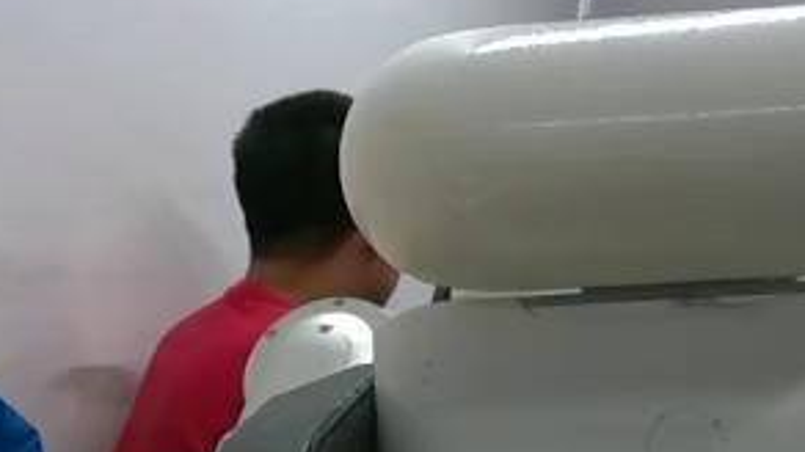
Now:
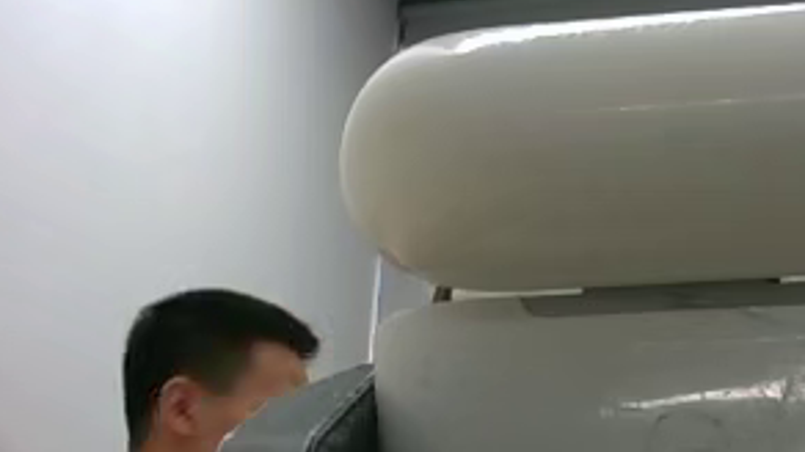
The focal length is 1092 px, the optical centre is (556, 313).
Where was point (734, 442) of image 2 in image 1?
moved
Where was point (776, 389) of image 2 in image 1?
moved
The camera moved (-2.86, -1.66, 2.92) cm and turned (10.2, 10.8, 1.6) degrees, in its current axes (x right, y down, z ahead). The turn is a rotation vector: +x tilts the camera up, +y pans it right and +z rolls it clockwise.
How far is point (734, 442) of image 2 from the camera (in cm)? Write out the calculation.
In image 1: it moved, so can't triangulate
Depth ≈ 8.8 cm
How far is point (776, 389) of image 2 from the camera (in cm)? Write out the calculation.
In image 1: it moved, so can't triangulate
Depth ≈ 8.9 cm
